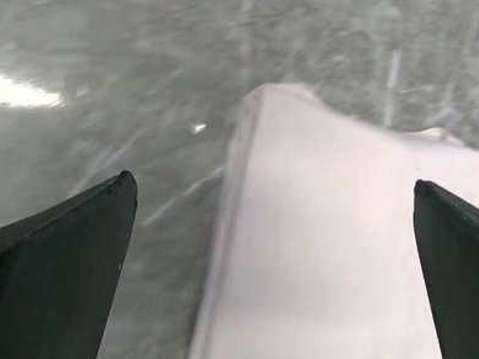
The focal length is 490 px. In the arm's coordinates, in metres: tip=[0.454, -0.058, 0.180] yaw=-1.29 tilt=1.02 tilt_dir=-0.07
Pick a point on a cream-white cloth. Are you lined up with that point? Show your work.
Cream-white cloth: pixel (314, 332)
Where the gripper would land if lowered straight down: (154, 170)
Gap right in the image ≈ 0.104 m
Gap up in the image ≈ -0.109 m
Image right, in the arm's axes = (cos(yaw), sin(yaw)) = (cos(-1.29), sin(-1.29)) = (0.277, -0.961)
Image up, in the arm's axes = (-sin(yaw), cos(yaw)) = (0.961, 0.277)
Move = gap right × image right + gap up × image up = 0.104 × (0.277, -0.961) + (-0.109) × (0.961, 0.277) = (-0.076, -0.130) m
Target = tip + move = (0.454, -0.058) + (-0.076, -0.130) = (0.378, -0.188) m
Length of the move = √((-0.076)² + (-0.130)²) = 0.151 m
Lined up (within 0.02 m)? 0.151 ≥ 0.02, so no
